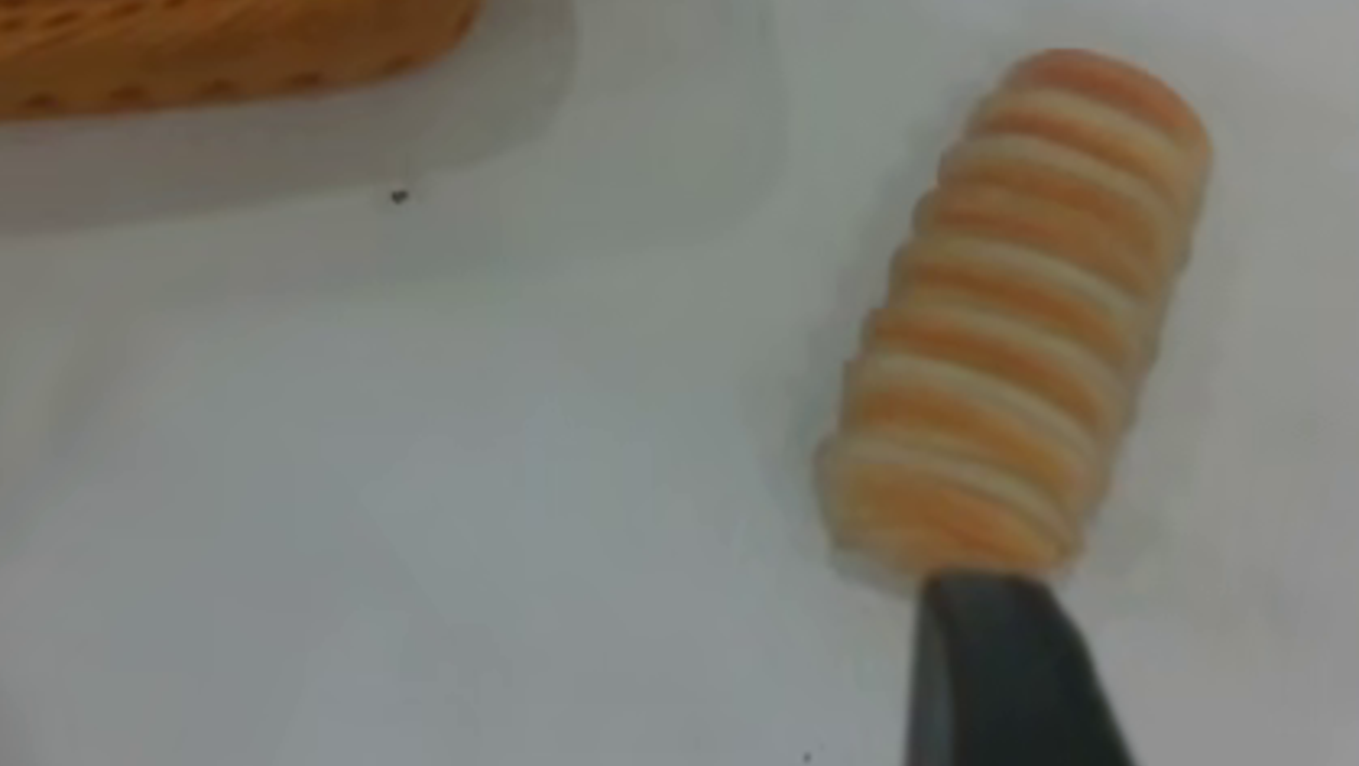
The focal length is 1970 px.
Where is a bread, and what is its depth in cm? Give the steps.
Position in the image: (990, 391)
Endpoints: (893, 273), (1146, 365)
Span in pixels = sqrt((1146 - 893)^2 + (365 - 273)^2) = 269 px
Real span ≈ 6.2 cm
Distance from the camera = focal length * real span / span in pixels = 1970 * 6.2 / 269 = 45.4 cm
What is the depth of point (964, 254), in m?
0.476
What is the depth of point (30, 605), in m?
0.477
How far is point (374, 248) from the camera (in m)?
0.525
